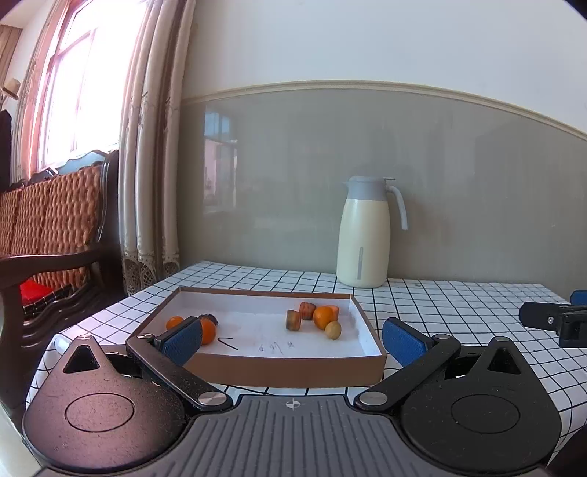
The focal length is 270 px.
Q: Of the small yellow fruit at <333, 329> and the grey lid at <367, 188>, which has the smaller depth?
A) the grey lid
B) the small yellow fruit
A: B) the small yellow fruit
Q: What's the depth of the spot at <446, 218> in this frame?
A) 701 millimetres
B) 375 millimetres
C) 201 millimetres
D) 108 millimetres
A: A) 701 millimetres
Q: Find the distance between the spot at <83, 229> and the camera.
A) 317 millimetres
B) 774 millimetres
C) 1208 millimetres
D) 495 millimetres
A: B) 774 millimetres
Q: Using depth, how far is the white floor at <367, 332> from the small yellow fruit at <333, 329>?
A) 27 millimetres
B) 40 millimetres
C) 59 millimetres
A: C) 59 millimetres
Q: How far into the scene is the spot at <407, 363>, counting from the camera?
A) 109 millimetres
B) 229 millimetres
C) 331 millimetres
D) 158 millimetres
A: A) 109 millimetres
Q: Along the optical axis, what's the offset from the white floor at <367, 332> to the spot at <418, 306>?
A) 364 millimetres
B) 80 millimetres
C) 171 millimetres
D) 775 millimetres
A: C) 171 millimetres
